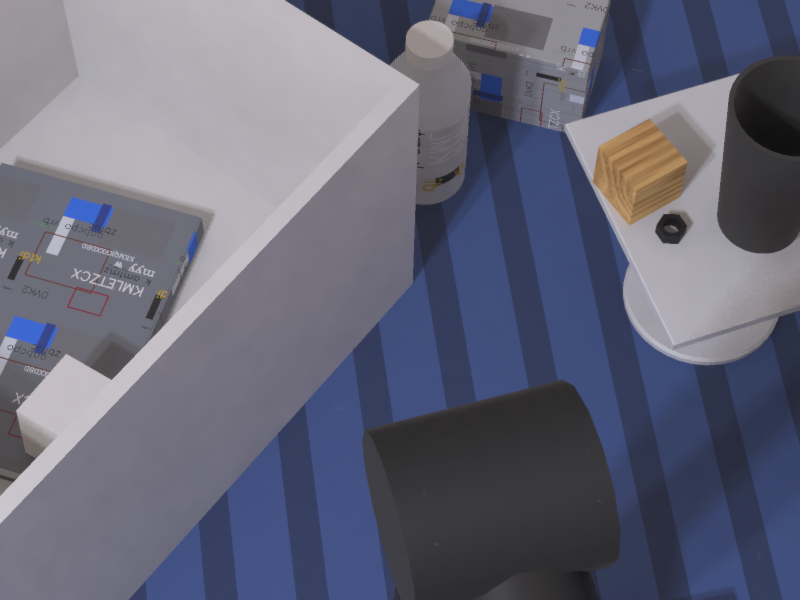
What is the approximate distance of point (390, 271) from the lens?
49.51 inches

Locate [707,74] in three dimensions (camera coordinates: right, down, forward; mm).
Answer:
(220, -161, 1401)

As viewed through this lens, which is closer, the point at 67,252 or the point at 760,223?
the point at 760,223

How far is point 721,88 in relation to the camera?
124.2 centimetres

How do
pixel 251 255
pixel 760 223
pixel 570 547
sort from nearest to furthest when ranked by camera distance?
pixel 570 547
pixel 251 255
pixel 760 223

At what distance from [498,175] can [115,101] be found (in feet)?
0.900

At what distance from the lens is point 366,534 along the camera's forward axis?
121.6 centimetres

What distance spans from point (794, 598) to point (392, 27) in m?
0.503

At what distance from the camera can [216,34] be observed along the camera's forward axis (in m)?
1.211

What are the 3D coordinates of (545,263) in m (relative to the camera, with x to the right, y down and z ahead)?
(0.098, -0.025, 1.318)

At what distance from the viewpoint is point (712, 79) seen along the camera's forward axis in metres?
1.398

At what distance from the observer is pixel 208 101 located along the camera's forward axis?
128.5 cm

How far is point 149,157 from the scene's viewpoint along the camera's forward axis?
4.443 feet

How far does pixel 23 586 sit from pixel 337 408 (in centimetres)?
28.0

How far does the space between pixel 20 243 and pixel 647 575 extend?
1.515 feet

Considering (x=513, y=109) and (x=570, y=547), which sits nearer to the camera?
(x=570, y=547)

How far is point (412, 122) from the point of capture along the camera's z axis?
1.143 m
